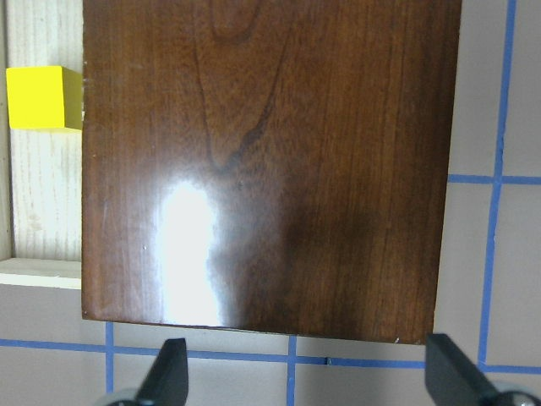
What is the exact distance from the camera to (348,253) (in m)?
0.279

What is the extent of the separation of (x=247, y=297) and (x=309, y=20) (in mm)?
198

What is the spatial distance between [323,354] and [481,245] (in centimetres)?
24.6

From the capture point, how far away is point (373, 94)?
0.267 meters

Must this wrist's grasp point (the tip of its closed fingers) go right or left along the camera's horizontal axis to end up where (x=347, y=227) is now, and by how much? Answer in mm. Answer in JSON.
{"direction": "right", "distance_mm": 40}

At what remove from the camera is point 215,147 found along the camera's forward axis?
27.6 cm

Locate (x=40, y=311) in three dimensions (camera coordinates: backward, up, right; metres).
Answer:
(-0.524, -0.147, -0.314)

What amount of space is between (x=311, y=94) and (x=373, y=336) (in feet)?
0.585

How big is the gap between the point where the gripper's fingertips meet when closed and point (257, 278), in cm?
12.6

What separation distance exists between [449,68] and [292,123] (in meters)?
0.111

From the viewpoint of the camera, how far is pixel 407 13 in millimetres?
261

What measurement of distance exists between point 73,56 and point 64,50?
11 millimetres

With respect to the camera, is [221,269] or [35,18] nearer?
[221,269]

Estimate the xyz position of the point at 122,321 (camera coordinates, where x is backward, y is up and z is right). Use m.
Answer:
(-0.293, -0.090, -0.113)

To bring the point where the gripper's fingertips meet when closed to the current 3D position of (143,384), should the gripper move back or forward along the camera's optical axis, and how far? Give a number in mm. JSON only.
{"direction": "back", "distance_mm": 45}

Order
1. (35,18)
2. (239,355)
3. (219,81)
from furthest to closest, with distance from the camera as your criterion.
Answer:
(239,355)
(35,18)
(219,81)

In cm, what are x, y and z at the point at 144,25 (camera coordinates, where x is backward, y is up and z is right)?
(-26.9, 12.1, -8.9)

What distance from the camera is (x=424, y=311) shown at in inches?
11.08

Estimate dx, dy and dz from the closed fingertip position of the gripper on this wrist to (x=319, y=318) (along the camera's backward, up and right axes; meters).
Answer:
(-0.124, -0.026, 0.021)

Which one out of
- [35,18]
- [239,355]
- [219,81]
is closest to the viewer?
[219,81]

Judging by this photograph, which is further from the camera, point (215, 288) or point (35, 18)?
point (35, 18)

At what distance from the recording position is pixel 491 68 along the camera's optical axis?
1.560ft

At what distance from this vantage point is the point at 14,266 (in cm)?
36.9

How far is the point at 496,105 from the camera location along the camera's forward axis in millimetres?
479

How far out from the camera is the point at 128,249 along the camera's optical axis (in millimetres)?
286

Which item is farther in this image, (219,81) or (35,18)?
(35,18)

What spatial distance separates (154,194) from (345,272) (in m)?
0.148
